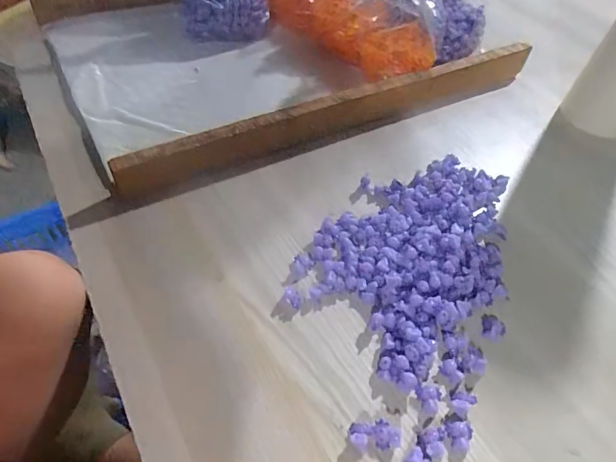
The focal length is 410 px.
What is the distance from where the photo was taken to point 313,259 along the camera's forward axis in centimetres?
38.5

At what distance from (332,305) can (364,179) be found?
6.06 inches

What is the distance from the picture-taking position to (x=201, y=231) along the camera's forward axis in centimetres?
39.4

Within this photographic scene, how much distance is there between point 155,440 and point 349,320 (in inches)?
6.68

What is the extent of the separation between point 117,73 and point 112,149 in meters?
0.124

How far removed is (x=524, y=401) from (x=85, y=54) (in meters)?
0.602

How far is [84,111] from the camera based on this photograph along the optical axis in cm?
46.4

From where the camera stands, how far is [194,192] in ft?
1.389

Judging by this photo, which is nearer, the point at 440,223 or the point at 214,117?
the point at 440,223

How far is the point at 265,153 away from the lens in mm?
453

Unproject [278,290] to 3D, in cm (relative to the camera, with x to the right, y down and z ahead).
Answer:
(-2.7, 5.3, 36.6)

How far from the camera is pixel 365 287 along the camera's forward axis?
0.365 m

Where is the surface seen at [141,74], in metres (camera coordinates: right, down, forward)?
(-0.207, -0.195, 0.513)

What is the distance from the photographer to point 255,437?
0.282m

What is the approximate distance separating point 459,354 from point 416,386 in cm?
5.0

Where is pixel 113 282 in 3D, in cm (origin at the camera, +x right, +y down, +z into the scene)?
(-16.6, 4.4, 35.2)

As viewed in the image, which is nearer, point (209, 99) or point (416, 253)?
point (416, 253)

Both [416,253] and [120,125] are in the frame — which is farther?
[120,125]

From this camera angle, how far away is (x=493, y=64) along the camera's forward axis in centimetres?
58.5

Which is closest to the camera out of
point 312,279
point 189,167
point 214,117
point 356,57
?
point 312,279

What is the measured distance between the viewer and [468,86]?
581mm

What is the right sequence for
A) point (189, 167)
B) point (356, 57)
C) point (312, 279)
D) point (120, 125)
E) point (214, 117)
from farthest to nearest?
point (356, 57) → point (214, 117) → point (120, 125) → point (189, 167) → point (312, 279)

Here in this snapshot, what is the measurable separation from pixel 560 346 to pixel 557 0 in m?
0.903
